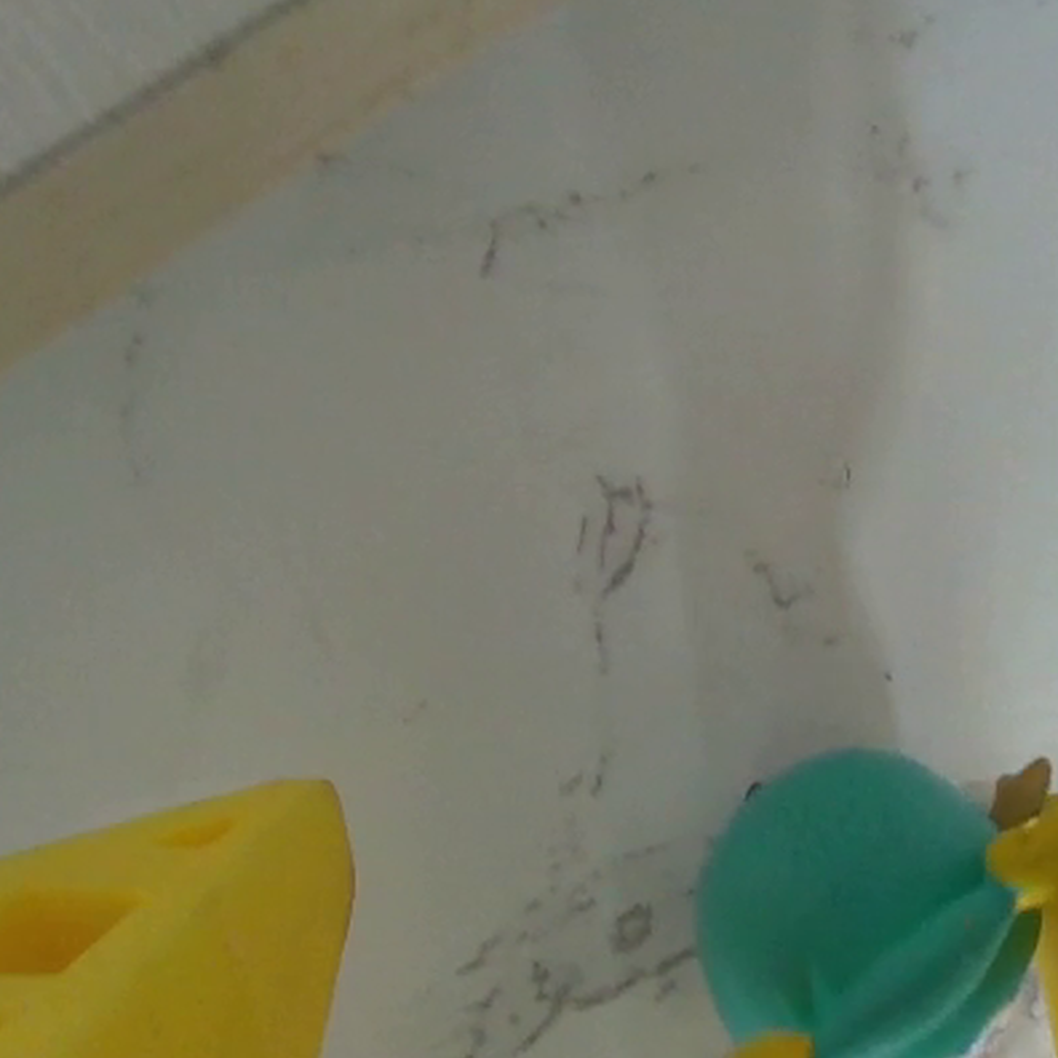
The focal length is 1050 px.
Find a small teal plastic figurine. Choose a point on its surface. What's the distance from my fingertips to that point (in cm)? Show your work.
Where the fingertips would meet: pixel (693, 845), depth: about 9.5 cm
Small teal plastic figurine: pixel (861, 944), depth: about 7.8 cm
Ahead = object depth - fingertip depth = 7.8 - 9.5 = -1.7 cm
Right of the fingertips: about 1.2 cm
Down from the fingertips: about 0.2 cm
Straight-line distance = sqrt(ahead^2 + right^2 + down^2) = sqrt((-1.7)^2 + 1.2^2 + 0.2^2) = 2.1 cm
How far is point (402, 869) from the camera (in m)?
0.12
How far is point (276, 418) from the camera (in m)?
0.12
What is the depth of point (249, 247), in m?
0.12
